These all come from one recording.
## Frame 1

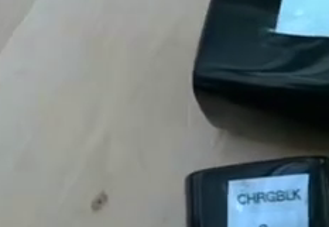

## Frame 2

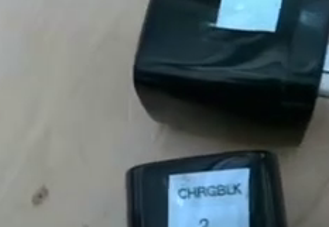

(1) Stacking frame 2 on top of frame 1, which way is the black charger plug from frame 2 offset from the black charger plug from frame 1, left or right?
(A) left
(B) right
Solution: A
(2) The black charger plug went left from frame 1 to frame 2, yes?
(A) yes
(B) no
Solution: A
